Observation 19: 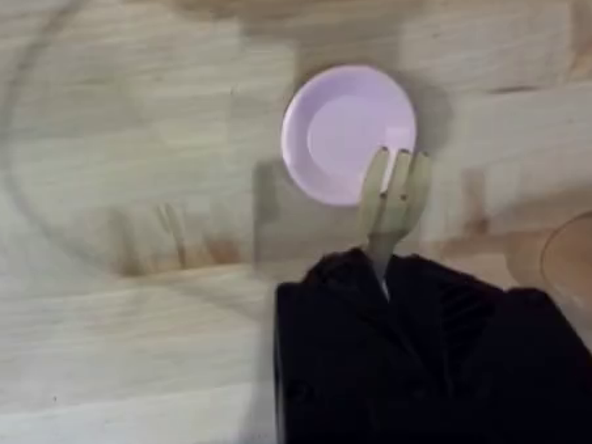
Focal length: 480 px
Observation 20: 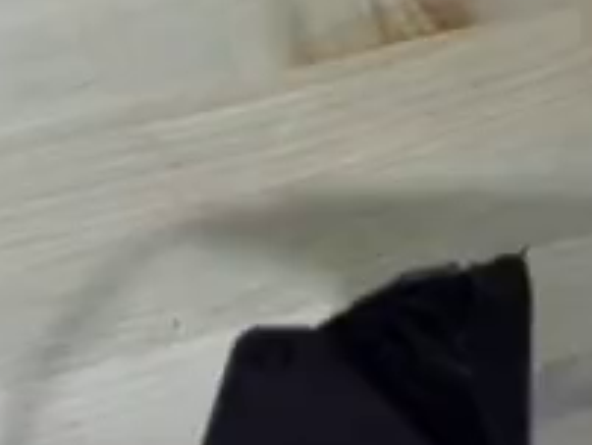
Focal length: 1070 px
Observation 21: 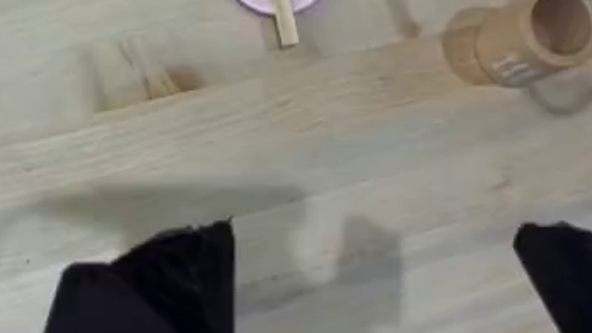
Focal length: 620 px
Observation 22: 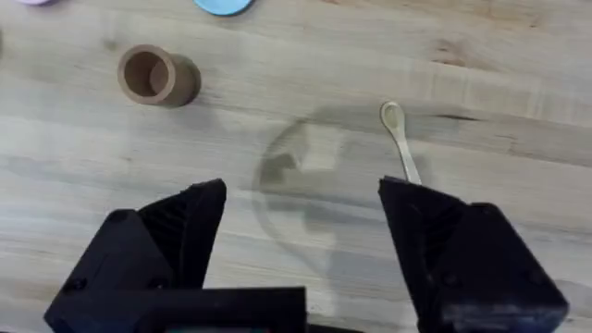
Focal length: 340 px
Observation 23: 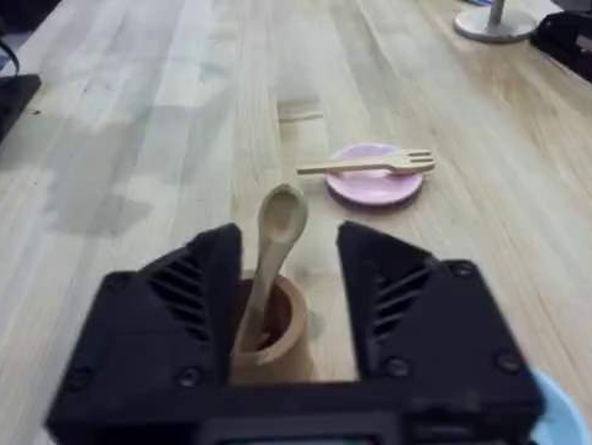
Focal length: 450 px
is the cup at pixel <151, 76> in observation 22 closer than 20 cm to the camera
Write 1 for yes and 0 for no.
0
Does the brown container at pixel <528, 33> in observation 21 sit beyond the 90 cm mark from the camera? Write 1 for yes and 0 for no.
0
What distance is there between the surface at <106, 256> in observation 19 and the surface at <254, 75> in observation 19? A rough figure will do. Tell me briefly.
Straight-line distance, the surface at <106, 256> in observation 19 to the surface at <254, 75> in observation 19: 14 cm.
